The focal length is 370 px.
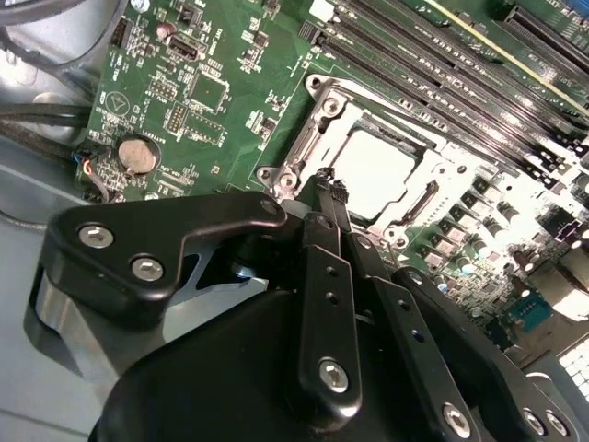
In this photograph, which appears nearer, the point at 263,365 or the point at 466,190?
the point at 263,365

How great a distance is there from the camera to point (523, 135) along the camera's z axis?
0.615 ft

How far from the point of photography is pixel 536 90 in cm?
17.7

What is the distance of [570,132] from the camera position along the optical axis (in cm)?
18.7

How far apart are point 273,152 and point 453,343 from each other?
0.14m

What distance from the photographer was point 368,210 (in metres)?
0.21

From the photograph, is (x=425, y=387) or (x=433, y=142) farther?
(x=433, y=142)

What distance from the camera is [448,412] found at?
65 millimetres

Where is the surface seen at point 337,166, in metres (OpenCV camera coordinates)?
(0.023, -0.028, 0.194)

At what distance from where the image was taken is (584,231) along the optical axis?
20.7 centimetres

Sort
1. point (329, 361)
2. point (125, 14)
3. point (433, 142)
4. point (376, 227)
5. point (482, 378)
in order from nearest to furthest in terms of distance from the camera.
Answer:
point (329, 361) < point (482, 378) < point (125, 14) < point (433, 142) < point (376, 227)

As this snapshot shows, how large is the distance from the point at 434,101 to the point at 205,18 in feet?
0.38

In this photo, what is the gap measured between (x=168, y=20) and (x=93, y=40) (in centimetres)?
5.0

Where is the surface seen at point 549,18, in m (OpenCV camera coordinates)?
(0.116, -0.091, 0.163)

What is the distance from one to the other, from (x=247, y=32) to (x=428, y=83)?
90 mm

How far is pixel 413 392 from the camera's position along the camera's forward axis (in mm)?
68

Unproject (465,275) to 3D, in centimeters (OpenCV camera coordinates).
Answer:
(11.3, 3.7, 23.9)

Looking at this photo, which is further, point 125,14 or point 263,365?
point 125,14

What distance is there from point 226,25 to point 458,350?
16.3cm

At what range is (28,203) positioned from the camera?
191mm

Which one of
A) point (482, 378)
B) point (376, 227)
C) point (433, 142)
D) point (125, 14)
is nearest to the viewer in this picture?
point (482, 378)

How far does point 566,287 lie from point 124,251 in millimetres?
240

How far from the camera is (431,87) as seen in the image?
0.18 metres
